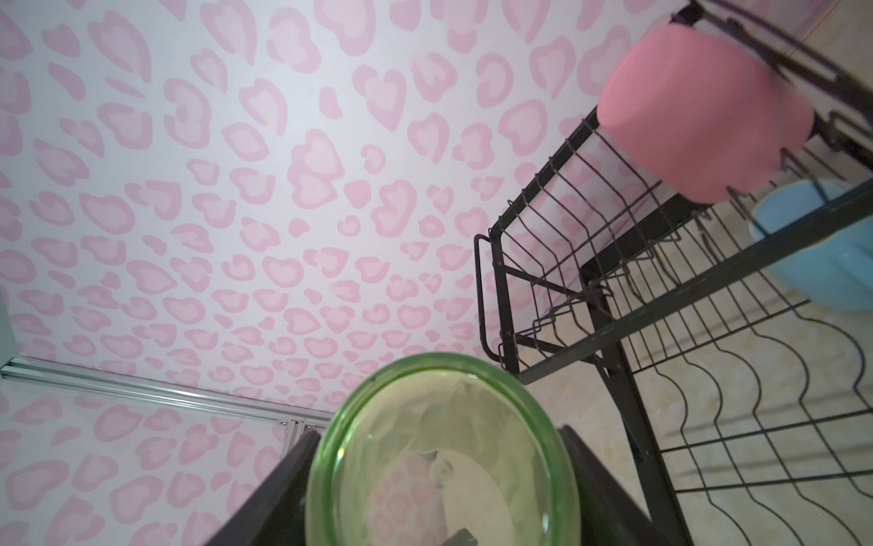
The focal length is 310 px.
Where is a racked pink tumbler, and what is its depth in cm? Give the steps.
Location: (701, 114)
Edges: (625, 57), (777, 171)
Apparent size = sqrt((777 - 625)**2 + (171 - 57)**2) = 190 px
Real size ~ 11.6 cm
Distance from the camera = focal length * real size / apparent size = 310 * 11.6 / 190 = 18.9 cm
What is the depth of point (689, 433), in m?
0.35
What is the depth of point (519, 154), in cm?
46.9
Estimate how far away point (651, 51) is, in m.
0.19
